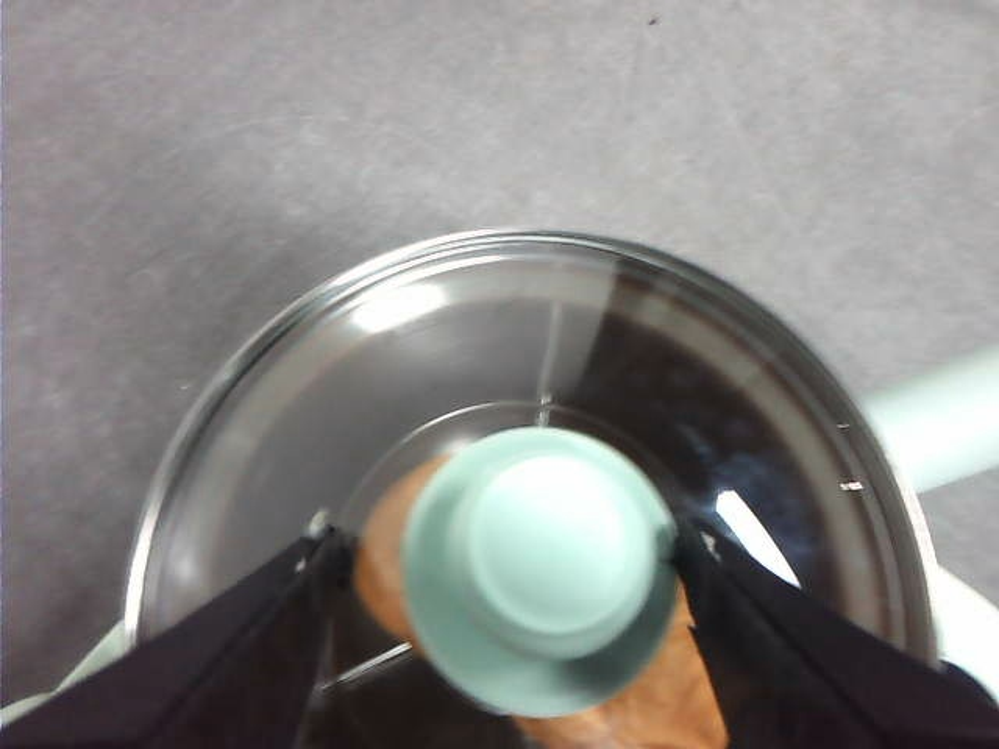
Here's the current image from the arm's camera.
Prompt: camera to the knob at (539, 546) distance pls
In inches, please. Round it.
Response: The depth of the knob at (539, 546) is 4 inches.

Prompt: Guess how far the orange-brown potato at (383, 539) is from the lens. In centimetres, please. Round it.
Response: Relative to the camera, the orange-brown potato at (383, 539) sits at a depth of 17 centimetres.

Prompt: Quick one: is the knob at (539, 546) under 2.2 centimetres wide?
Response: no

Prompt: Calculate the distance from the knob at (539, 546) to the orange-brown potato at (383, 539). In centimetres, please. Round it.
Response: Taking depth into account, the knob at (539, 546) and the orange-brown potato at (383, 539) are 7 centimetres apart.

